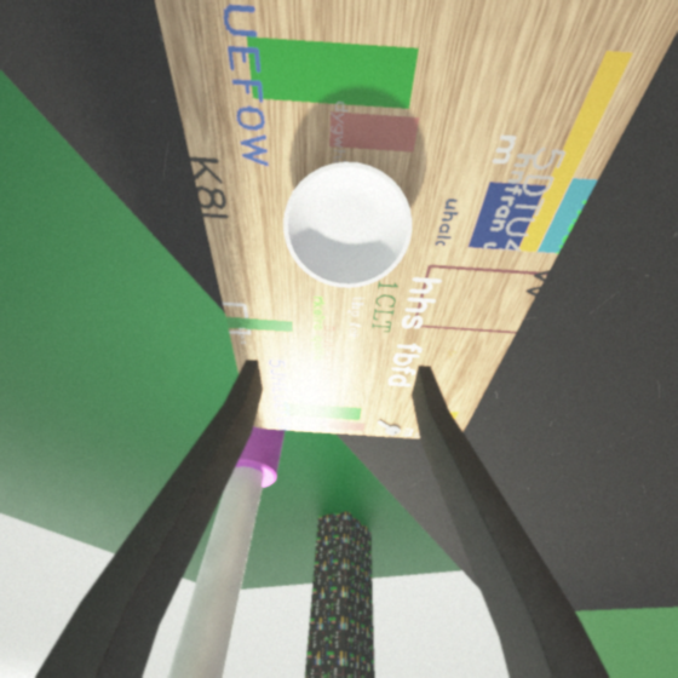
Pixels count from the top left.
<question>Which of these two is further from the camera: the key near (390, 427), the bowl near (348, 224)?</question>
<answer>the key</answer>
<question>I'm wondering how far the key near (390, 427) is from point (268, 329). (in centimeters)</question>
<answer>about 21.8 centimeters</answer>
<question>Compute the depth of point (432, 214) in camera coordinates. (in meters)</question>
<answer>about 0.254 meters</answer>
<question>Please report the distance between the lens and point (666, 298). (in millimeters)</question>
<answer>about 294 millimeters</answer>
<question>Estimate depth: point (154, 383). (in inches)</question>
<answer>about 69.4 inches</answer>
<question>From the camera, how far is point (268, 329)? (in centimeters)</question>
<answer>about 34.0 centimeters</answer>
